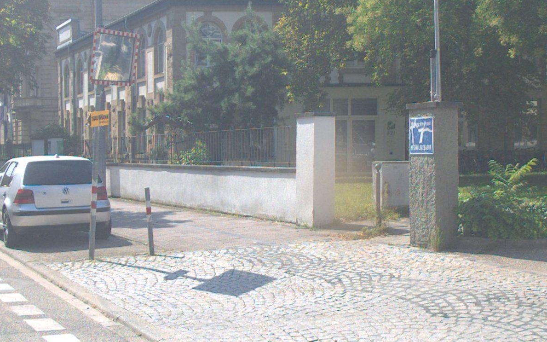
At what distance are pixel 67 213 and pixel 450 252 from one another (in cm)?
602

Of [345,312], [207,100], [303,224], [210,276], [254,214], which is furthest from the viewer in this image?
[207,100]

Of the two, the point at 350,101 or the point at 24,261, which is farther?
the point at 350,101

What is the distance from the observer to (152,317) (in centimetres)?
705

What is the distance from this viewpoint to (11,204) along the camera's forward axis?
11863 mm

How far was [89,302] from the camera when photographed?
786 centimetres

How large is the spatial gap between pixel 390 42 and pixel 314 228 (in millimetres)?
8766

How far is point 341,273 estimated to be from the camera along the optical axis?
892 cm

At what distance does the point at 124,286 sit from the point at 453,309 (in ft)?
12.2

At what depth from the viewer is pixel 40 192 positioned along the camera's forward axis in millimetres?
11782

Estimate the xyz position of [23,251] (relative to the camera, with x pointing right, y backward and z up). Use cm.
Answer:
(-393, -1163, -120)

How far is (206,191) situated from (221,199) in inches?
30.9

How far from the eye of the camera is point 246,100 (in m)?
26.7

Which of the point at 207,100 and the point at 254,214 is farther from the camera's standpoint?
the point at 207,100

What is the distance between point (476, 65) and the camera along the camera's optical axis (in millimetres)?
18803

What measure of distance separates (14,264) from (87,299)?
9.84 feet

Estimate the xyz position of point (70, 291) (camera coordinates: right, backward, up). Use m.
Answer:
(-2.32, -8.45, -1.31)

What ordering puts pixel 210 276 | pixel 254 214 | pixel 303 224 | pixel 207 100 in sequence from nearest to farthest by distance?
pixel 210 276, pixel 303 224, pixel 254 214, pixel 207 100

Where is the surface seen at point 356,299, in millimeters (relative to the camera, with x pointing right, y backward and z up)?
(845, -7615, -1254)

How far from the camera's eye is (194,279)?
886 cm

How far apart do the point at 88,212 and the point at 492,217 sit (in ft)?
20.7

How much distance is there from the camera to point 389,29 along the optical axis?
64.5ft

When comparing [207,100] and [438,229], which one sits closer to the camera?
[438,229]
